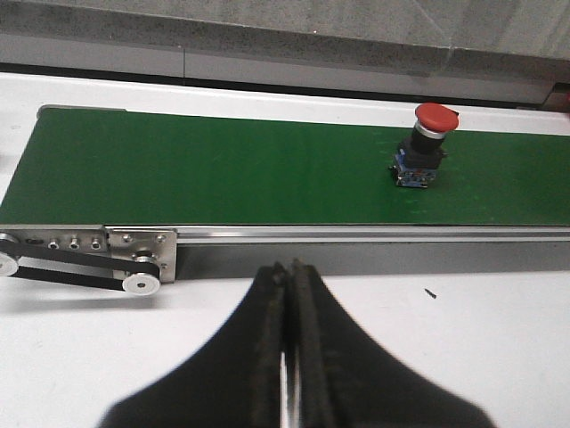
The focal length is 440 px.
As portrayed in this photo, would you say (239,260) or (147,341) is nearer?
(147,341)

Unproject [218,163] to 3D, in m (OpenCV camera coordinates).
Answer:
(-0.062, -0.028, 0.401)

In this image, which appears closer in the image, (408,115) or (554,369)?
(554,369)

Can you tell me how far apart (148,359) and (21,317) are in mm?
103

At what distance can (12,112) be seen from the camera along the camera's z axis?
1.673 ft

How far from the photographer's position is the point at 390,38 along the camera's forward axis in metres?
0.609

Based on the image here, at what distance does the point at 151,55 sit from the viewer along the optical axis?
1.913ft

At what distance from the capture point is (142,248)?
0.343 m

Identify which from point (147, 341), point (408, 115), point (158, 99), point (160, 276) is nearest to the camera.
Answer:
point (147, 341)

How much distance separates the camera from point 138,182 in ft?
1.200

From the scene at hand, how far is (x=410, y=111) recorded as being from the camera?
66.4 cm

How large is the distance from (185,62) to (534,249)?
0.490 m

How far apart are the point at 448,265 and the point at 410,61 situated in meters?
0.318

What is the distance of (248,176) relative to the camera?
0.394 metres

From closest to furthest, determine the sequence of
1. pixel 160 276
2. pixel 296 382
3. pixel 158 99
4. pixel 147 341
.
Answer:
pixel 296 382 < pixel 147 341 < pixel 160 276 < pixel 158 99

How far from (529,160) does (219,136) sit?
34.0cm

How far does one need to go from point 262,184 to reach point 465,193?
19.8 cm

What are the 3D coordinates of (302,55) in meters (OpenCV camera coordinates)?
(0.023, -0.190, 0.602)

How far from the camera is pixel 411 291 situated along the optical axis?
41.9 cm

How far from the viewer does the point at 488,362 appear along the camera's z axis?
14.81 inches

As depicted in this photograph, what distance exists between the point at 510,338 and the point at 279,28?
0.444 m

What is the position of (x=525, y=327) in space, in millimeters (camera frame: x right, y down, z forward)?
(222, 124, 409)

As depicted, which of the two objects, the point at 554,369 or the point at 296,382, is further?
the point at 554,369
